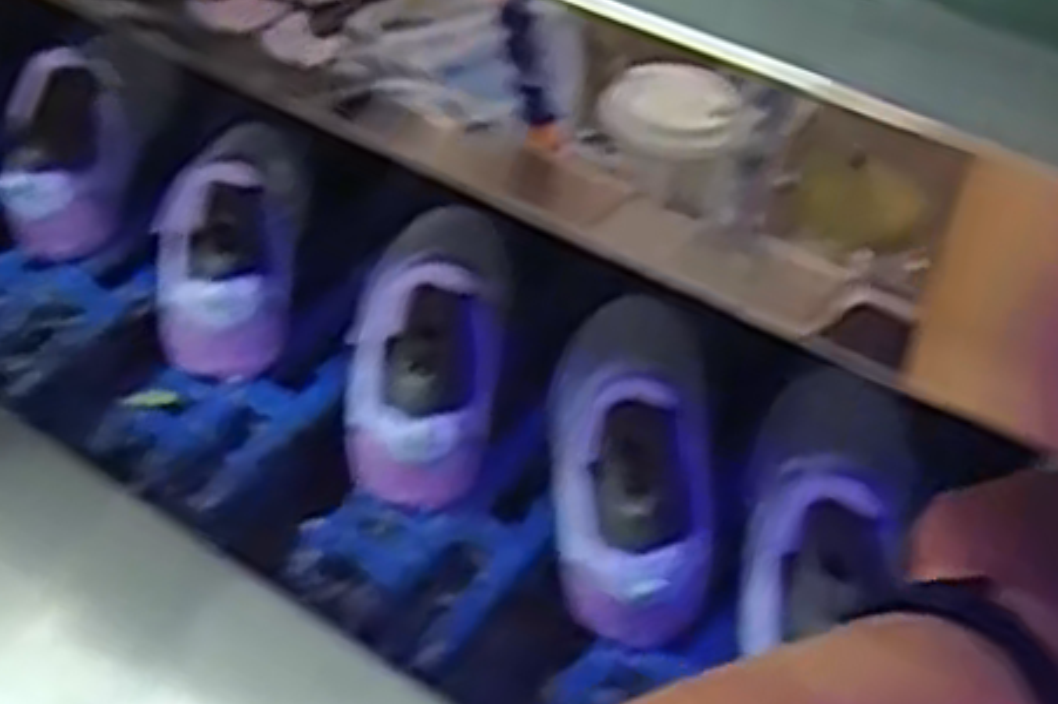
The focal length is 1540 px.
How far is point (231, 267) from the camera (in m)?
0.77
